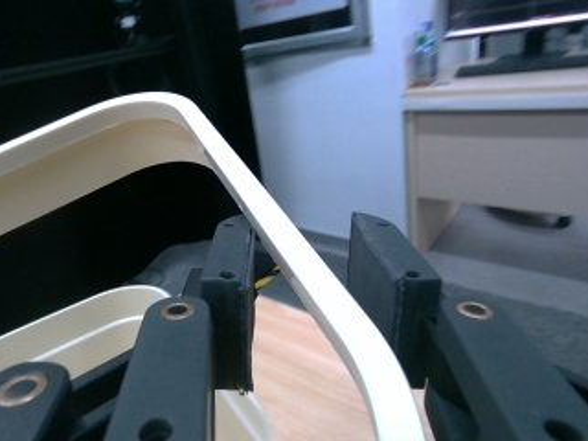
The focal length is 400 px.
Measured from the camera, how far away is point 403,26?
1.328 metres

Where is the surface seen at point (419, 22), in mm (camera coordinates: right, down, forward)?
(437, -689, 1414)

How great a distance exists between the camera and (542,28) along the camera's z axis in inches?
57.03

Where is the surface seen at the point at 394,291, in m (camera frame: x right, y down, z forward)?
(0.019, 0.014, 0.078)

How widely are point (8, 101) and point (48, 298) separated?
0.706m

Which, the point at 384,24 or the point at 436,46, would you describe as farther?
the point at 436,46

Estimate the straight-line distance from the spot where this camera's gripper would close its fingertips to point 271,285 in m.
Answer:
1.663

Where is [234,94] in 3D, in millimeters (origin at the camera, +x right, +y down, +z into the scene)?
(-227, -475, 1494)

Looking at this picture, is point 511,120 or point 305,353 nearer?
point 305,353

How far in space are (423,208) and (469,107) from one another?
18.60 inches

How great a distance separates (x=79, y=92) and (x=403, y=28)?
109.1cm

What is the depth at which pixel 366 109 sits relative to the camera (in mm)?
1520

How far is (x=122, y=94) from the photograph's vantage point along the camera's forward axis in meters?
1.393

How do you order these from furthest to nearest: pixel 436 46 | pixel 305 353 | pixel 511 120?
pixel 436 46 → pixel 511 120 → pixel 305 353

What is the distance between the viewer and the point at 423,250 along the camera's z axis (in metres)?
1.753

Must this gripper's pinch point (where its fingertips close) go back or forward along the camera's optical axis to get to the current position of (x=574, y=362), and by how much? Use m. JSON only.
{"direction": "forward", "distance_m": 1.077}

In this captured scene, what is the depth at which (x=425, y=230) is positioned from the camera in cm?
173.3

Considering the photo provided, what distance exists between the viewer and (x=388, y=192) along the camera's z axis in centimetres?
162.8

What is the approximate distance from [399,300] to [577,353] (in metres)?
1.448

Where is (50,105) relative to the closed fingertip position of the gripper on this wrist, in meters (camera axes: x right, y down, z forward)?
(-0.774, -0.371, 1.100)

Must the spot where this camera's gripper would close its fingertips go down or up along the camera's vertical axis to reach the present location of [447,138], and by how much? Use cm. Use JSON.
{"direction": "up", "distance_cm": 29.0}

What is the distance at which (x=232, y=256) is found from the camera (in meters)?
0.083

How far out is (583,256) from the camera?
159.6 cm

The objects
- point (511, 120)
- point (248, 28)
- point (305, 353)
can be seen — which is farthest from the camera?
point (248, 28)

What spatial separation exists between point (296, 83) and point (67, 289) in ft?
4.000

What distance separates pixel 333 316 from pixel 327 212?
71.21 inches

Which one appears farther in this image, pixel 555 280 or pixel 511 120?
pixel 555 280
